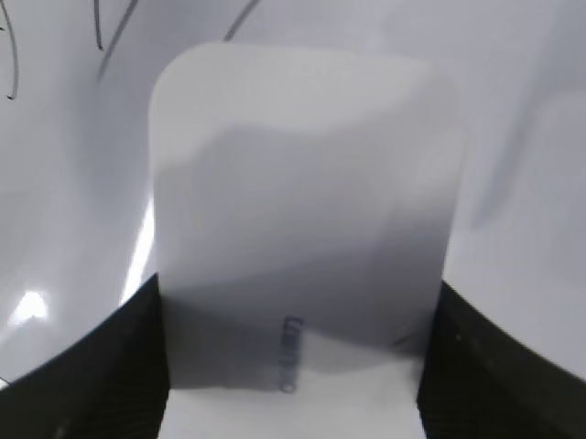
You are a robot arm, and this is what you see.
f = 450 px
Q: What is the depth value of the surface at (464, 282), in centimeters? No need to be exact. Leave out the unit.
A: 23
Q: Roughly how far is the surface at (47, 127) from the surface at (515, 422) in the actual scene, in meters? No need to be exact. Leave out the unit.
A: 0.31
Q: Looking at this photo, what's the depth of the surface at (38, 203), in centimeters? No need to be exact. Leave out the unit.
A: 31
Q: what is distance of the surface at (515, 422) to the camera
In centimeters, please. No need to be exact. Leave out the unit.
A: 6
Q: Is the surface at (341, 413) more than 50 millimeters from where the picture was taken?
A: yep
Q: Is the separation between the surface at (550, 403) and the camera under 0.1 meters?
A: yep
